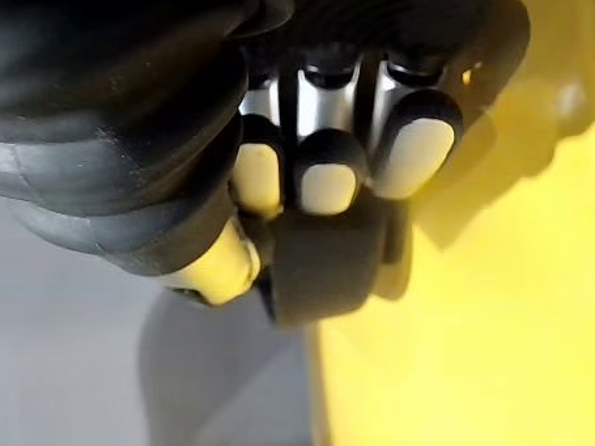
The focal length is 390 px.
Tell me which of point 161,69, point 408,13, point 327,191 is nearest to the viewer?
point 161,69

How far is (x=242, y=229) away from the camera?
4.49 inches

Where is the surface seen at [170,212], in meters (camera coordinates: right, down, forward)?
(-0.020, -0.002, 0.062)

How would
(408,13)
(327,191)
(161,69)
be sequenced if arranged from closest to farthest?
(161,69) < (408,13) < (327,191)

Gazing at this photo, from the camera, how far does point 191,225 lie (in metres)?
0.067

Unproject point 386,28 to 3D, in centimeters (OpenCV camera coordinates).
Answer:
(1.8, -3.9, 8.0)

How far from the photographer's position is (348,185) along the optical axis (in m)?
0.110

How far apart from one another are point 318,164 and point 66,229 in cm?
6.2

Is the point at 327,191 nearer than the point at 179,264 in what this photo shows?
No

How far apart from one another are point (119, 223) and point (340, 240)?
0.090m

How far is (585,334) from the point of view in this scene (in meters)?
0.115

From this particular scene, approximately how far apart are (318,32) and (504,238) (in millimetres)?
95

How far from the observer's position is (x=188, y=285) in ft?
0.298

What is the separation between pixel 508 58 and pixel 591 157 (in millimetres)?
38

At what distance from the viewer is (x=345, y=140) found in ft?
0.343

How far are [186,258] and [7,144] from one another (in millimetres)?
37

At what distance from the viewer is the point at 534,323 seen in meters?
0.130

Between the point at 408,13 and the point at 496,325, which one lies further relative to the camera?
the point at 496,325

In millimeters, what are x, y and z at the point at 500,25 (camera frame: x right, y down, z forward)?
(60, -59, 121)

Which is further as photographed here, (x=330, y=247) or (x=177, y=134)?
(x=330, y=247)

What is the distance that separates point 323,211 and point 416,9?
2.38 inches

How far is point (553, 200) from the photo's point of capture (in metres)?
0.117

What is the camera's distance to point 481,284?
0.487 feet
